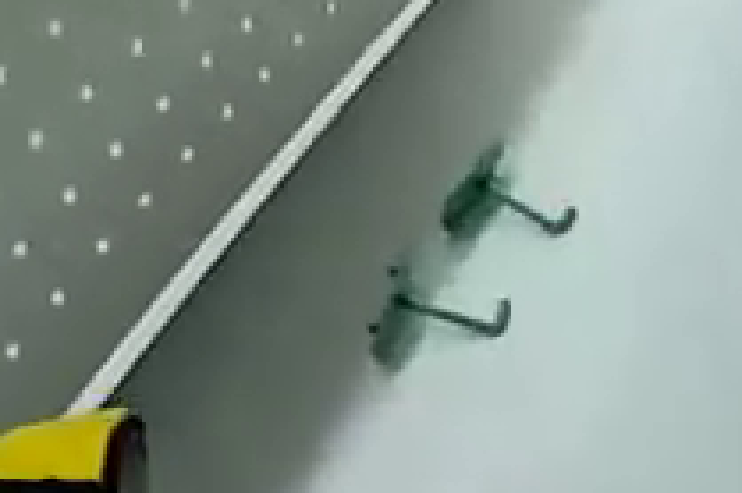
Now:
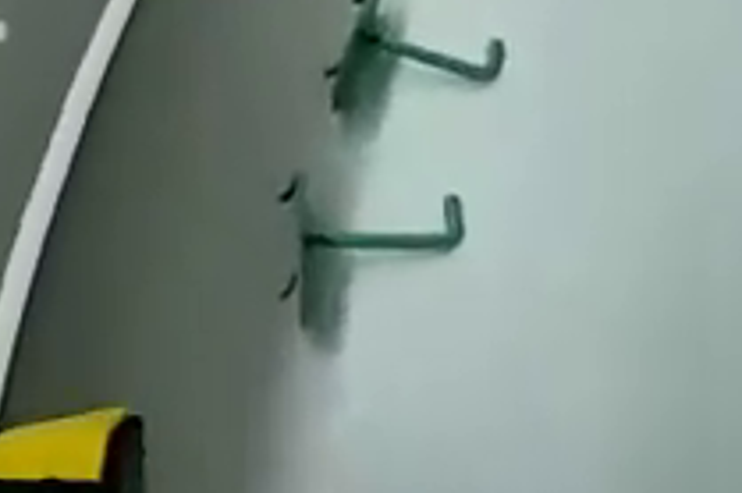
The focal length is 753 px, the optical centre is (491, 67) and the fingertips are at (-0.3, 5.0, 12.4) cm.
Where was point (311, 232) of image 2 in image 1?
[402, 296]
